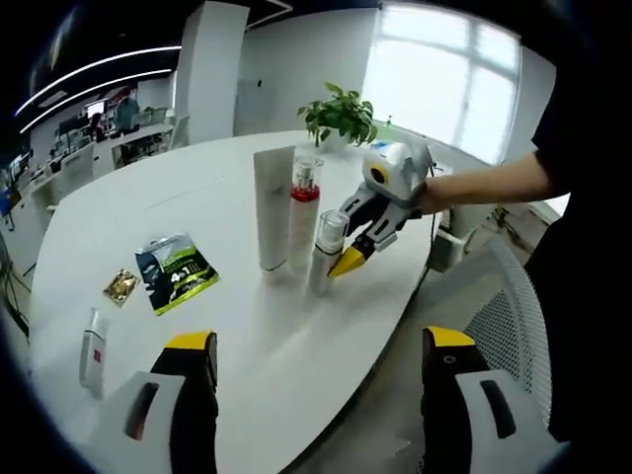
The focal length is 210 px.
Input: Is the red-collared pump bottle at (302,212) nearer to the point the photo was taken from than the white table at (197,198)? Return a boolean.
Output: true
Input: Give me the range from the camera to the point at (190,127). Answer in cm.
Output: around 215.1 cm
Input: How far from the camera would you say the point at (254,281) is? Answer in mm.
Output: around 294 mm
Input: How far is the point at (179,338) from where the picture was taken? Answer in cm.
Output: around 7.8 cm
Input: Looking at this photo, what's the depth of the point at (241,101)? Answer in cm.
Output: around 300.1 cm
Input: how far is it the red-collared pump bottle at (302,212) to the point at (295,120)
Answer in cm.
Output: around 297.5 cm
